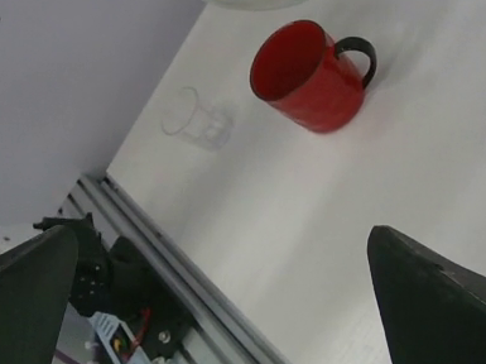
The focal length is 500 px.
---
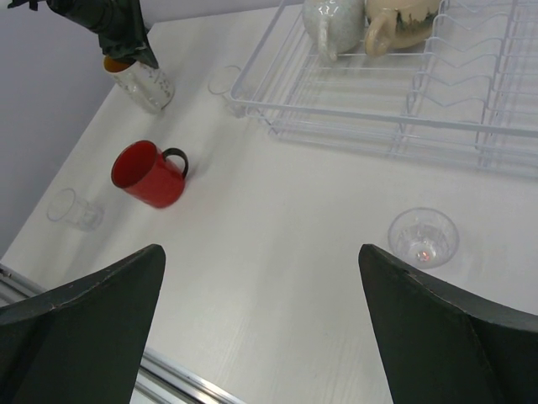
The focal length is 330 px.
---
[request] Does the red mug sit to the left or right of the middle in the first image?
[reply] right
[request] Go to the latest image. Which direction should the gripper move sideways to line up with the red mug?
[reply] left
